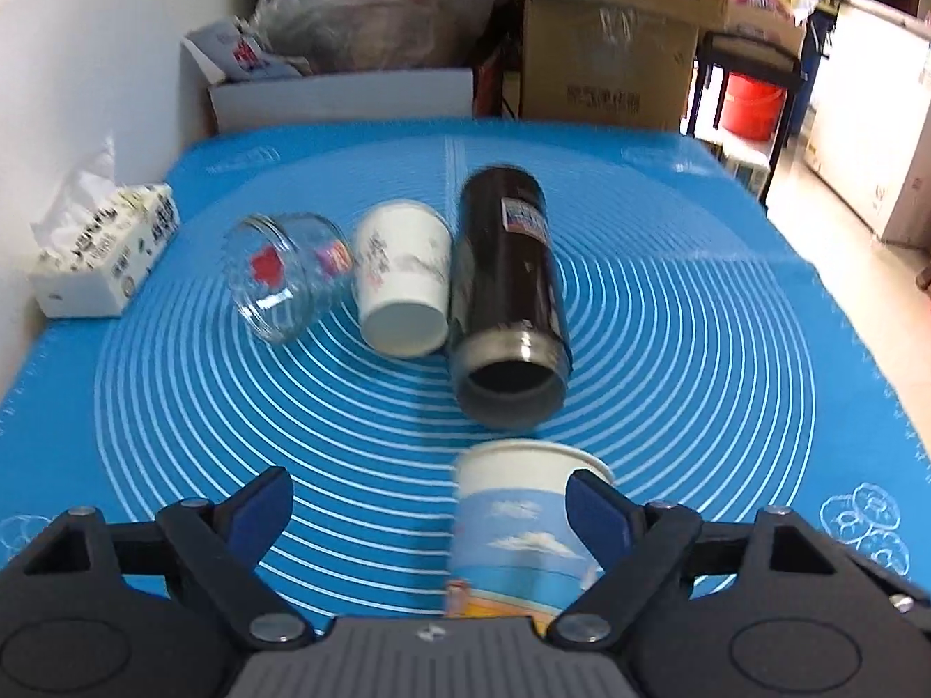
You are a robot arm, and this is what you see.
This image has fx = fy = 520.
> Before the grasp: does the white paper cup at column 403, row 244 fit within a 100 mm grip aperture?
Yes.
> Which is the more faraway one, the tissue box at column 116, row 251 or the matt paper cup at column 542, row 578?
tissue box
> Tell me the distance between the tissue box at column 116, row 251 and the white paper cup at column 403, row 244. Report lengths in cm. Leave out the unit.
22.6
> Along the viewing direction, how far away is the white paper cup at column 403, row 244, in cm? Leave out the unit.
30.3
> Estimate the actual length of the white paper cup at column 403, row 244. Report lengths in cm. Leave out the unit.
10.0
